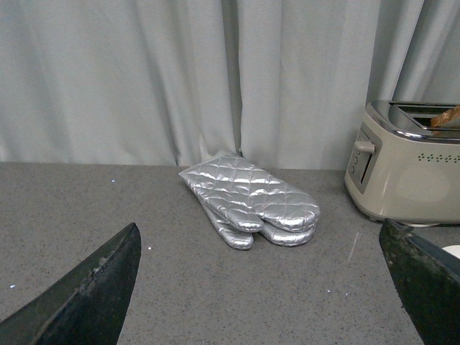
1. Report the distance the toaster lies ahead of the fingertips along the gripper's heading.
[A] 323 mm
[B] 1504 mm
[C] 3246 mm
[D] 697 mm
A
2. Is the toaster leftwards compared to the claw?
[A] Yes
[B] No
B
